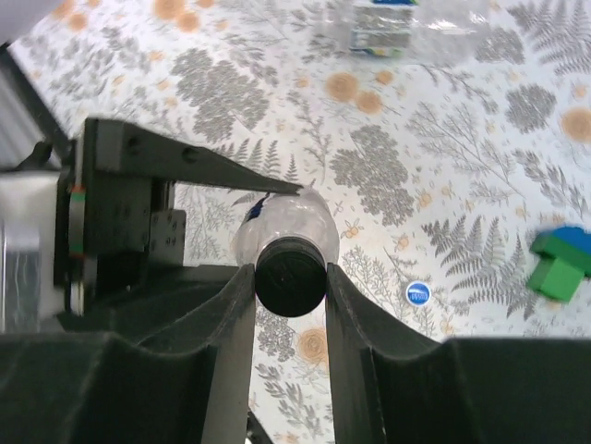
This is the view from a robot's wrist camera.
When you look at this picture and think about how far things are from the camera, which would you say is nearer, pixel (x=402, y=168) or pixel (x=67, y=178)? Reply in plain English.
In this photo, of pixel (x=402, y=168) and pixel (x=67, y=178), the one closer to the camera is pixel (x=67, y=178).

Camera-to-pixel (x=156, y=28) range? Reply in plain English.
The distance between the camera and pixel (x=156, y=28) comes out to 51.3cm.

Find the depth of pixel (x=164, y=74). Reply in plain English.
In camera coordinates, pixel (x=164, y=74) has a depth of 50.2cm.

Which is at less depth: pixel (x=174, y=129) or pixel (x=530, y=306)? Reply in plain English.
Of pixel (x=530, y=306) and pixel (x=174, y=129), the one nearer the lens is pixel (x=530, y=306).

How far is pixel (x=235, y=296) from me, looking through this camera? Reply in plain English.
From where the picture was taken, pixel (x=235, y=296) is about 10.6cm away.

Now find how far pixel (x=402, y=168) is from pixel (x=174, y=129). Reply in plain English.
Taking depth into account, pixel (x=174, y=129) and pixel (x=402, y=168) are 30.4cm apart.

